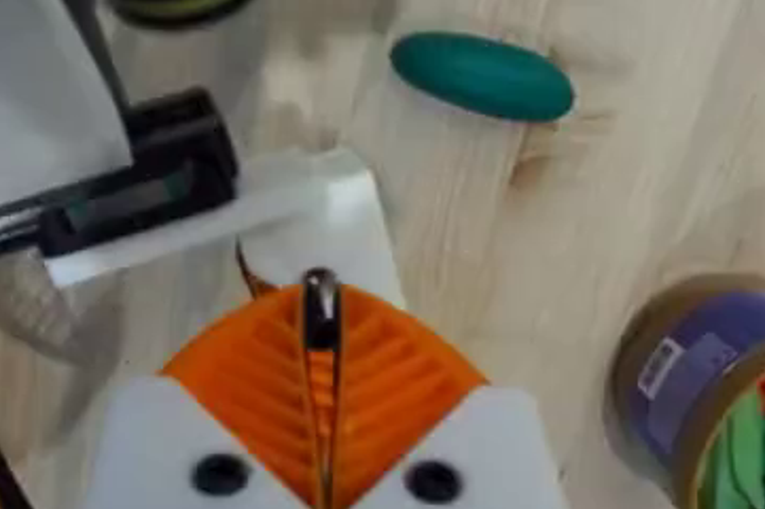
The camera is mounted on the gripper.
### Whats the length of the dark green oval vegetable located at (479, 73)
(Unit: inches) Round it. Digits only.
3

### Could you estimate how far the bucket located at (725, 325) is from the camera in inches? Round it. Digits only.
15

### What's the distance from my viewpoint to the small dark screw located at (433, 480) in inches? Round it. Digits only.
5

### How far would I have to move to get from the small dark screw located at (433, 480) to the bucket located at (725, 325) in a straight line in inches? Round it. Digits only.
13

